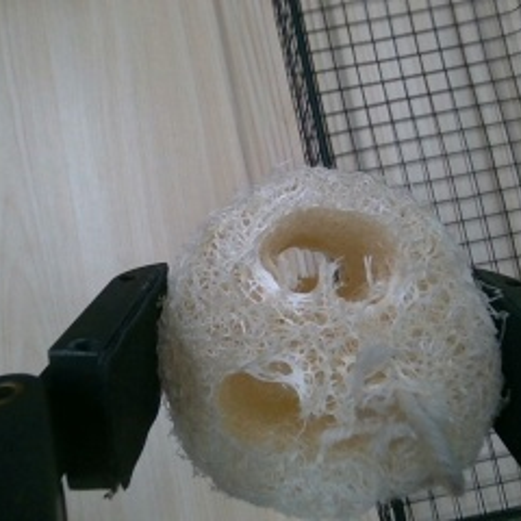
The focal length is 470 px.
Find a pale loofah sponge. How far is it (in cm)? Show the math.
Pixel: (328, 352)
Edges: (162, 383), (487, 302)
Apparent span = √((487 − 162)² + (383 − 302)²) = 335 px
Real span ≈ 5.8 cm
Distance = focal length × real span / apparent span = 470 × 5.8 / 335 = 8.1 cm
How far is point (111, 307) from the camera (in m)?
0.08
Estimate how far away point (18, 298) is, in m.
0.27
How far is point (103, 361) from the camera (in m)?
0.07
